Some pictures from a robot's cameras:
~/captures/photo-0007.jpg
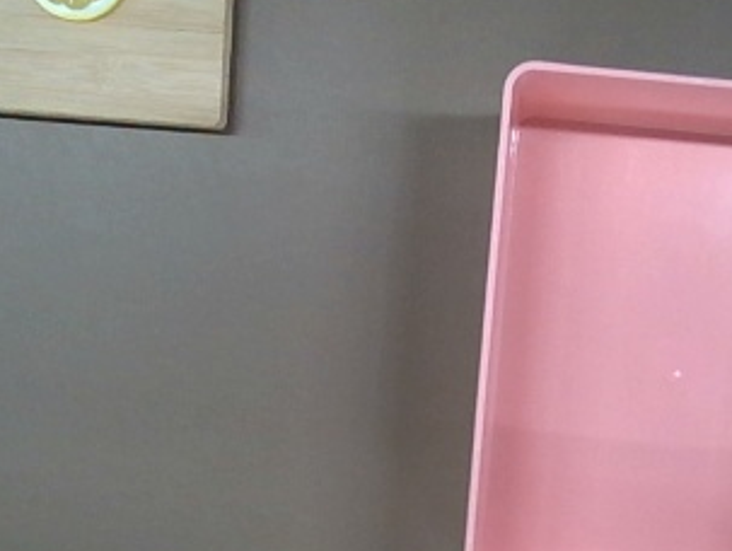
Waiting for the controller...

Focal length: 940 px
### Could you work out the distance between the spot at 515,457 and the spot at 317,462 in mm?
Straight line: 124 millimeters.

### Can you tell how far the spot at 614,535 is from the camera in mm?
Estimated at 564 millimeters.

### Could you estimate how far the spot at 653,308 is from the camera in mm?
That's 560 millimeters.

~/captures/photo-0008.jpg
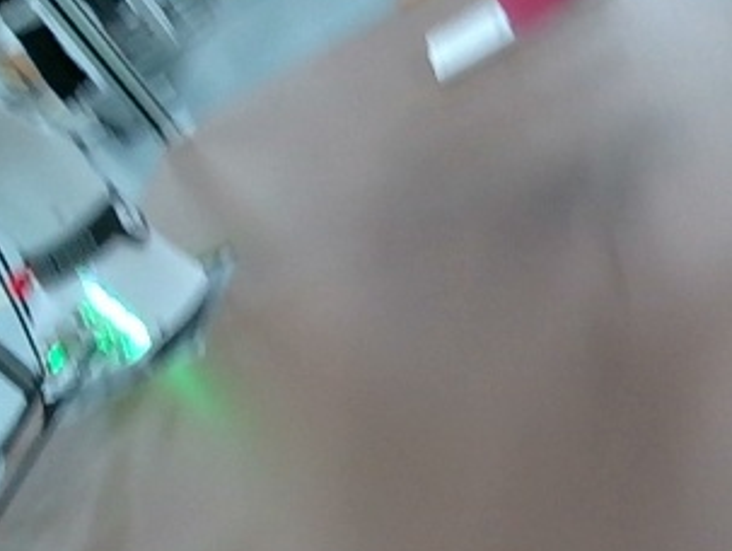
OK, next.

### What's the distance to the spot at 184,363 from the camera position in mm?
It's about 973 millimeters away.

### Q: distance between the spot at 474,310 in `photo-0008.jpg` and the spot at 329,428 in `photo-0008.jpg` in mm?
Close to 148 millimeters.

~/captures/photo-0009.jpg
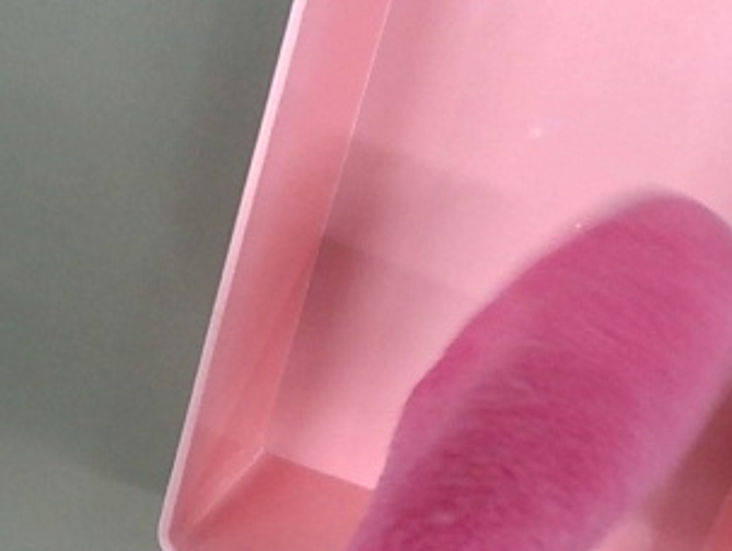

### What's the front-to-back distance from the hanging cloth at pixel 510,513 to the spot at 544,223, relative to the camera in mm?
It's 269 millimeters farther away.

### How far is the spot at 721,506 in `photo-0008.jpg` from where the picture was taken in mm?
I'd estimate 469 millimeters.

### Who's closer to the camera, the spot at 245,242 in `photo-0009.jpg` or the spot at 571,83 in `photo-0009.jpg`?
That's the spot at 245,242 in `photo-0009.jpg`.

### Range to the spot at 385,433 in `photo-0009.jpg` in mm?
About 442 millimeters.

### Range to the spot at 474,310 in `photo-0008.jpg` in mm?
749 millimeters from the camera.

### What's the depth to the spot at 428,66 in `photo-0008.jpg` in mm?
Maybe 1234 millimeters.

